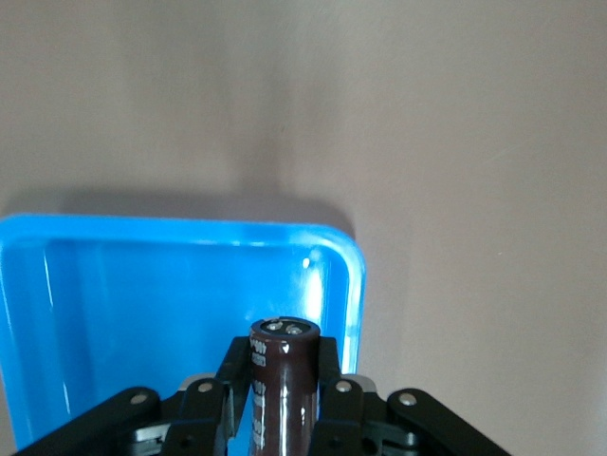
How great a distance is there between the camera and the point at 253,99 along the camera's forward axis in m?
0.25

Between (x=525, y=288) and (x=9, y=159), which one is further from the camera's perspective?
(x=525, y=288)

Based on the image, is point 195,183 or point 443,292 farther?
point 443,292

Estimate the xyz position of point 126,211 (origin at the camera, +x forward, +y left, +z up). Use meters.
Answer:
(0.270, 0.133, 0.015)

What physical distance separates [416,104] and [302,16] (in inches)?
3.86

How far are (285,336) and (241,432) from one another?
0.772 ft

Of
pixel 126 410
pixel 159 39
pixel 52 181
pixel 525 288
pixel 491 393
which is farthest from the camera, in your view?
pixel 491 393

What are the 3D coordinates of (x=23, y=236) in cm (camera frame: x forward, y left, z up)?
(23.7, 18.4, -0.3)

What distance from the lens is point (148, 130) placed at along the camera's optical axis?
25.6 cm

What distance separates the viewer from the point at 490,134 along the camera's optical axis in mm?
266

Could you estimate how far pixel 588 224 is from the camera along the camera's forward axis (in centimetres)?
28.7

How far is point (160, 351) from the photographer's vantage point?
30.1cm

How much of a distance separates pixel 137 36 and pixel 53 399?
28.8 centimetres

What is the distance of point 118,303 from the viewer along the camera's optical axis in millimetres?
288

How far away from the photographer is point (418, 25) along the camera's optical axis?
245mm

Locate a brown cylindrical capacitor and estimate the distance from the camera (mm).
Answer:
(283, 380), 137 mm

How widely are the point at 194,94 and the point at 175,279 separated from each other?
138 mm

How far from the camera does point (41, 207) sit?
26.7cm
